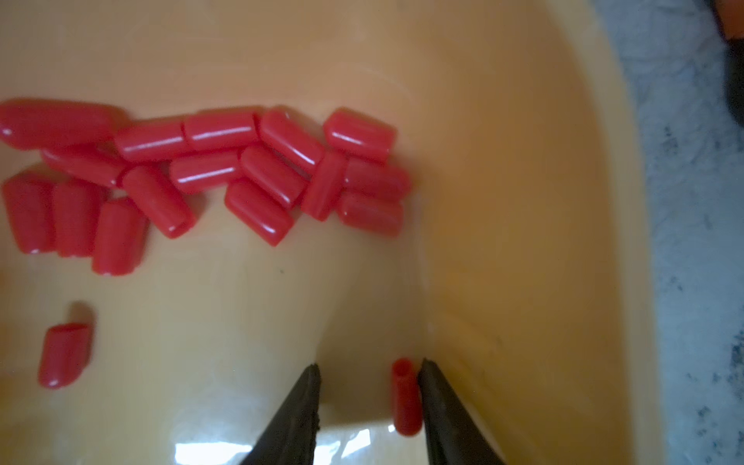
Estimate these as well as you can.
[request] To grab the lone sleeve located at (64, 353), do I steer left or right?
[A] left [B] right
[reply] [A]
